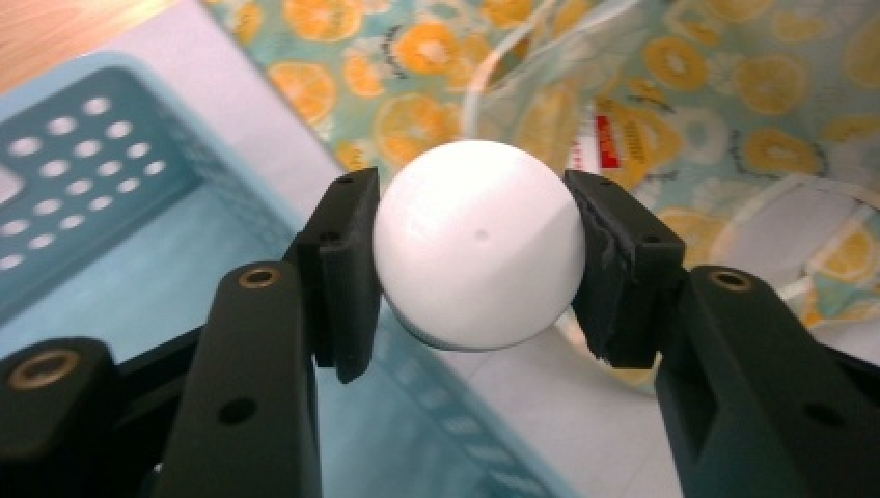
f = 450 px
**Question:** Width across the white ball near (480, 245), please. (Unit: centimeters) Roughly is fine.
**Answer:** 4 centimeters

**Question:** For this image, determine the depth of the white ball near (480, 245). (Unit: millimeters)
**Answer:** 88 millimeters

